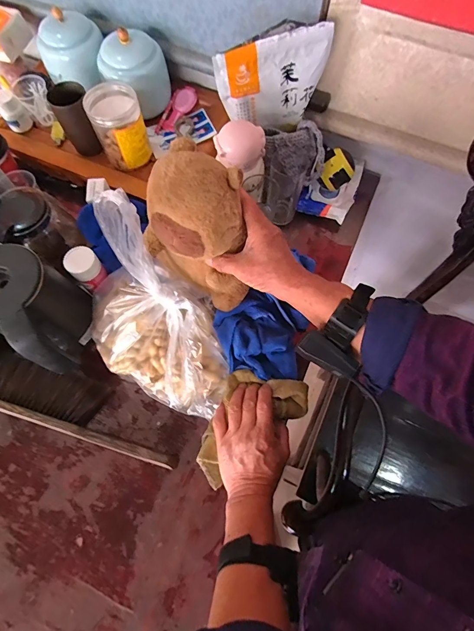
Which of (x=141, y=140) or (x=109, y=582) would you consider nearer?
(x=109, y=582)

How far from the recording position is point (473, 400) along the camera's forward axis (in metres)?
0.321

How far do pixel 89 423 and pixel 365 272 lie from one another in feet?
2.549

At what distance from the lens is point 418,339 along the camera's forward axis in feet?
1.140

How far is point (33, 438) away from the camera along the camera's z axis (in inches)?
19.99

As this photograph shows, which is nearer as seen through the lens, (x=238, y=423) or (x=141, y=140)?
(x=238, y=423)

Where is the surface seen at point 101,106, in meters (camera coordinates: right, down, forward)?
(-0.219, -0.338, 0.539)

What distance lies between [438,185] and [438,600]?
0.660 m

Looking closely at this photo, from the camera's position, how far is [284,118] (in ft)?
1.809

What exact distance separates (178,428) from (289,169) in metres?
0.472

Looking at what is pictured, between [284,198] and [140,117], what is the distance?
29.2 centimetres

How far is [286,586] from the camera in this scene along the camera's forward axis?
354 mm

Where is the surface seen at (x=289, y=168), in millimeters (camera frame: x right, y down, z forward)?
(92, -257, 582)

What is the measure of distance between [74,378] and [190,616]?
0.360m

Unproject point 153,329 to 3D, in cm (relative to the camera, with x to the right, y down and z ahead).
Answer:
(-13.2, 2.2, 52.4)

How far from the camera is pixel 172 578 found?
443mm

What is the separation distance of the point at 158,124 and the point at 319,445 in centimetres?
79.5

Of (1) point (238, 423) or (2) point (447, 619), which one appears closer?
(2) point (447, 619)

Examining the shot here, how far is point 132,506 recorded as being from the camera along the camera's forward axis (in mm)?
474

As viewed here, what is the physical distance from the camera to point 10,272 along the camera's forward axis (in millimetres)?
425

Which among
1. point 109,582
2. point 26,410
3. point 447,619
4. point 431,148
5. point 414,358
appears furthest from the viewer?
point 431,148

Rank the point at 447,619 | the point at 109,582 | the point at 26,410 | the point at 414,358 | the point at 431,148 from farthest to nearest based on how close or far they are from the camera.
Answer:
the point at 431,148, the point at 26,410, the point at 109,582, the point at 414,358, the point at 447,619

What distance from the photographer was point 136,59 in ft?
1.877
